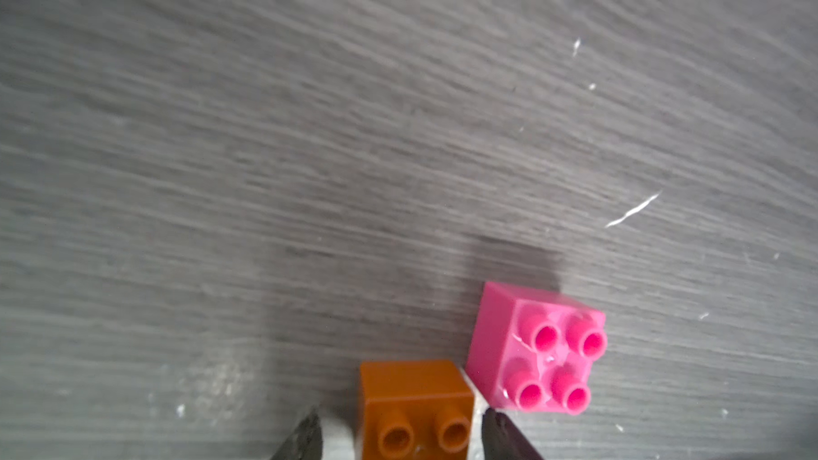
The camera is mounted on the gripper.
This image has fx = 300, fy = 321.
To line up with the pink brick seen at column 540, row 339, the gripper must shift right.
For the jaws to point directly at the pink brick seen at column 540, row 339, the camera frame direction is up.
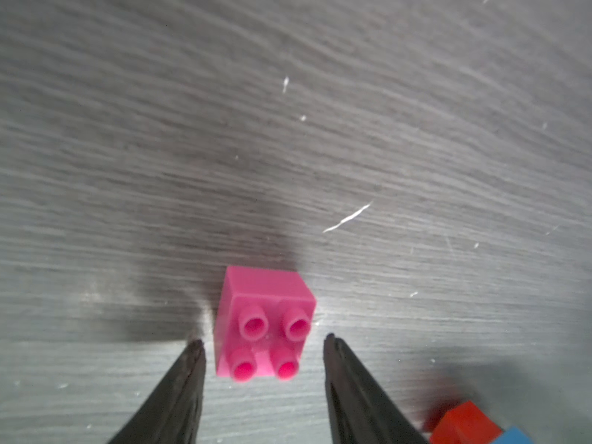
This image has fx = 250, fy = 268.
For the jaws to point directly at the pink lego brick seen at column 266, row 306, the camera frame direction is up.
